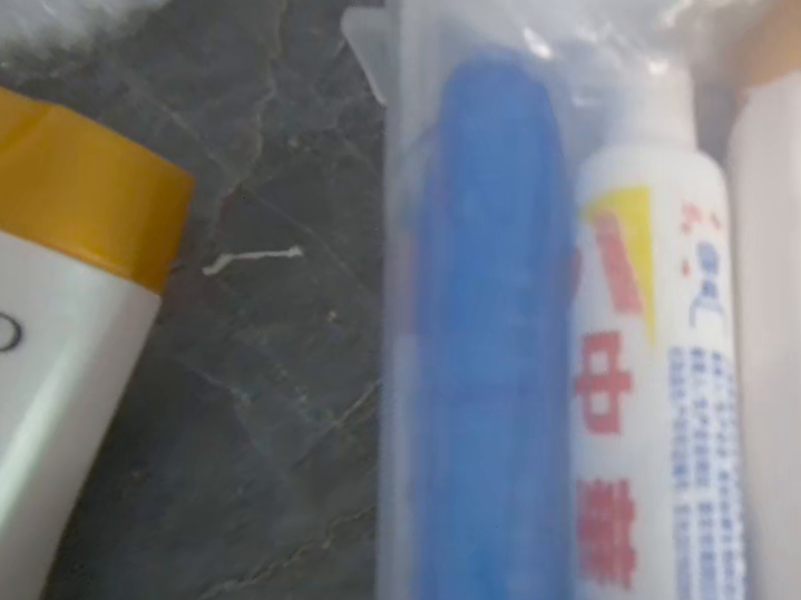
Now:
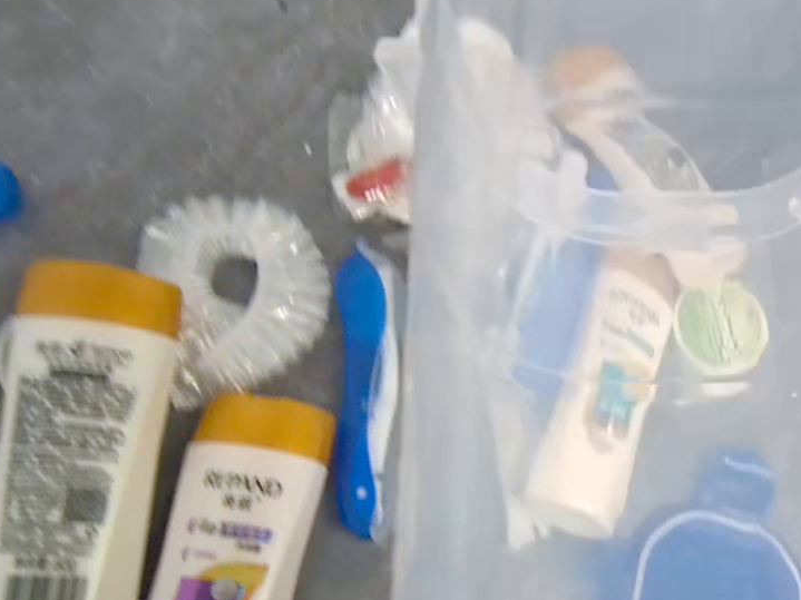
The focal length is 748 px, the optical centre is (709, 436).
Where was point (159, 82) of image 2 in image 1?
out of view
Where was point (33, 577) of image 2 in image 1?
out of view
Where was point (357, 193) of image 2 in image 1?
out of view
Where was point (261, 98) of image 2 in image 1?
out of view
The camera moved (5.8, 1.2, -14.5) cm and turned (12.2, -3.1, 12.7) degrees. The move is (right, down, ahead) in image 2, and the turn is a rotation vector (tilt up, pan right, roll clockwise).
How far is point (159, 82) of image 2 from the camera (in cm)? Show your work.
Same point in image 1: out of view, so can't triangulate
Depth by eye ≈ 29.6 cm
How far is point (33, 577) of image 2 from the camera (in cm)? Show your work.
Same point in image 1: out of view, so can't triangulate
Depth by eye ≈ 21.5 cm
